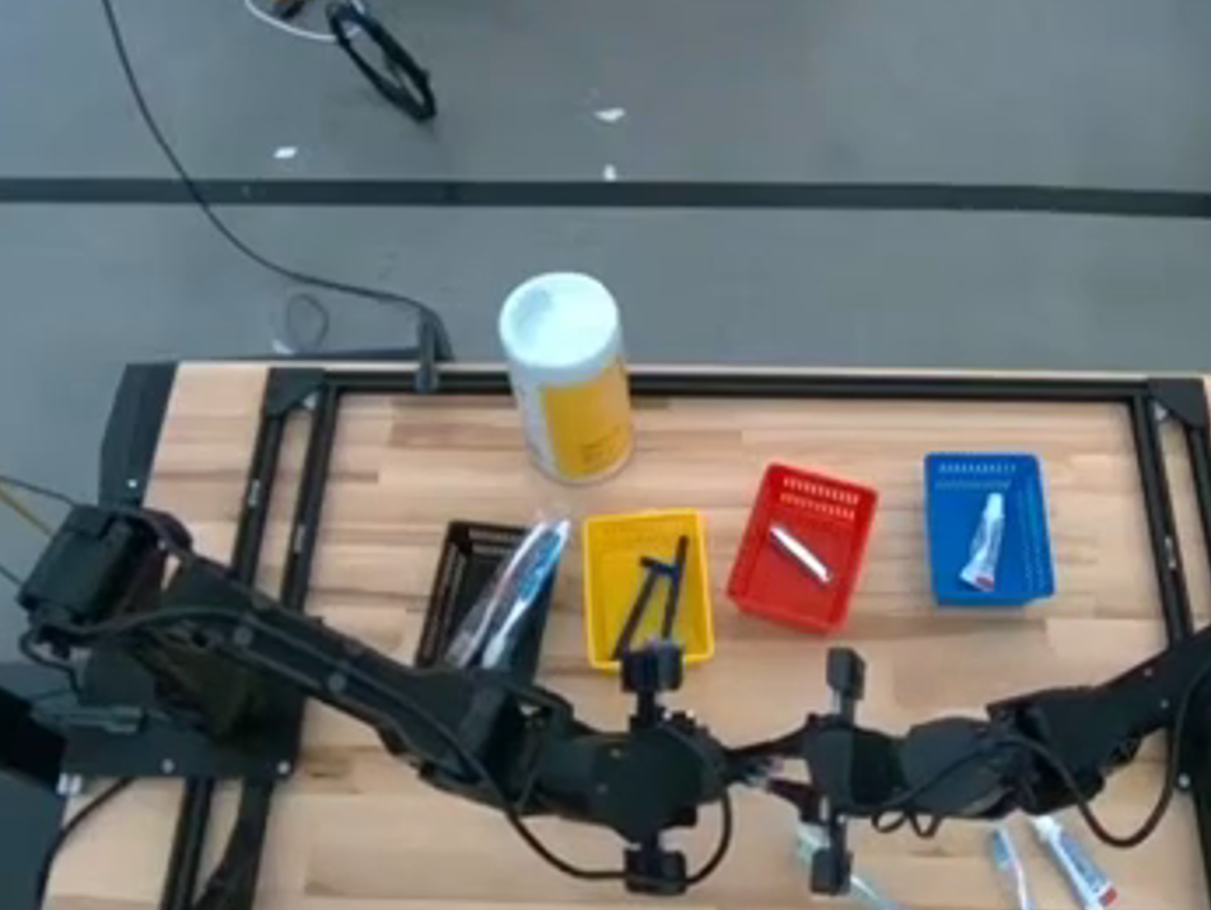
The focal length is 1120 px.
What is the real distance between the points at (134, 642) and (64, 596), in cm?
4.7
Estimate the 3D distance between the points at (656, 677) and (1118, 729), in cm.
32.5
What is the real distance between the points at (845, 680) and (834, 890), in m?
0.15
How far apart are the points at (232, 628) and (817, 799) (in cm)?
42.5
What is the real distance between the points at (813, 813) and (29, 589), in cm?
53.9
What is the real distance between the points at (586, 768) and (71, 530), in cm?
34.5
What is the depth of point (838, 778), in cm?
76.5
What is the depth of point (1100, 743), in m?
0.76
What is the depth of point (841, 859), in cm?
80.4
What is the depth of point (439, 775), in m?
0.71
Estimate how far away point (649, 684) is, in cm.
83.0
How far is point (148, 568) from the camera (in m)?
0.71
